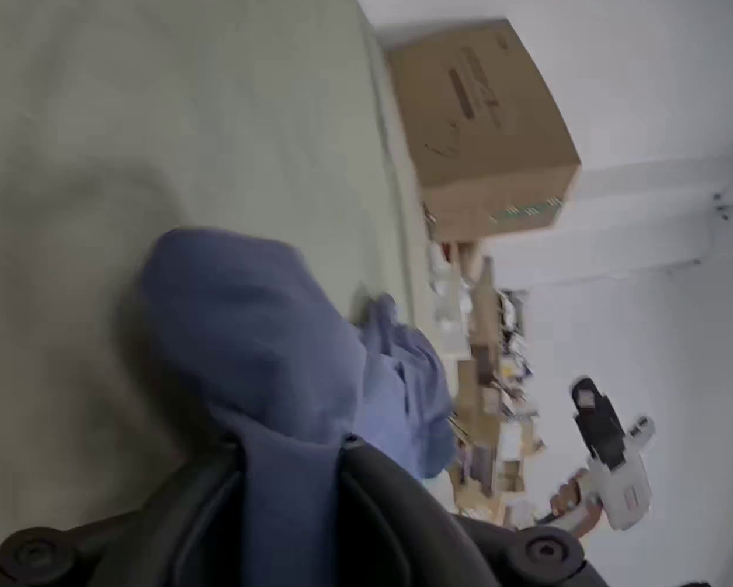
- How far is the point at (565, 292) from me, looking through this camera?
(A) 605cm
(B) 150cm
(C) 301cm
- (C) 301cm
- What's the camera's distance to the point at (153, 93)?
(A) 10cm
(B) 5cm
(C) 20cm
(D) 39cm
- (A) 10cm
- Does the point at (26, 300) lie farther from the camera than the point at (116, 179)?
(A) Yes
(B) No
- (B) No
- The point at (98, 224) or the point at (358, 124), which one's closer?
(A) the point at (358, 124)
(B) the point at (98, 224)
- (B) the point at (98, 224)
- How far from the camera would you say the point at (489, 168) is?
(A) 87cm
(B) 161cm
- (A) 87cm
